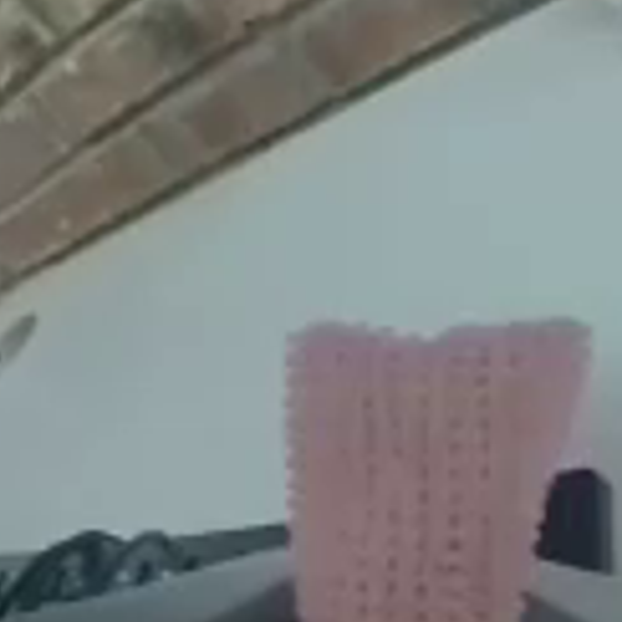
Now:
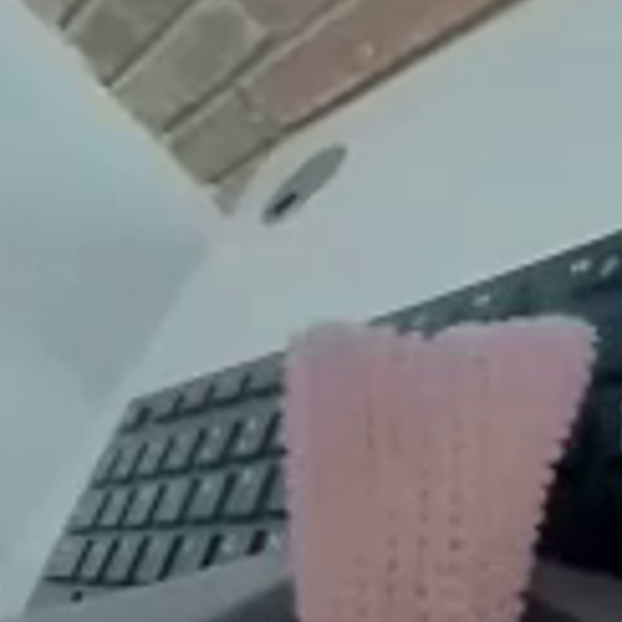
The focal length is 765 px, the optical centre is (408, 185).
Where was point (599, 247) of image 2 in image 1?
out of view
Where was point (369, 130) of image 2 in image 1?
[51, 308]
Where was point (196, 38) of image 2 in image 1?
out of view
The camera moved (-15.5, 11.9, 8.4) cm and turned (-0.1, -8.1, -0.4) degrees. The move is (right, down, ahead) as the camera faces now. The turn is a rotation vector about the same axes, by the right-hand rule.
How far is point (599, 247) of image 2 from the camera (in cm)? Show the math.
Same point in image 1: out of view, so can't triangulate
Depth ≈ 17.3 cm
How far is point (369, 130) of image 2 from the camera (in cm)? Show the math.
Same point in image 1: (51, 308)
Lens distortion: too large to triangulate
Depth ≈ 46.0 cm
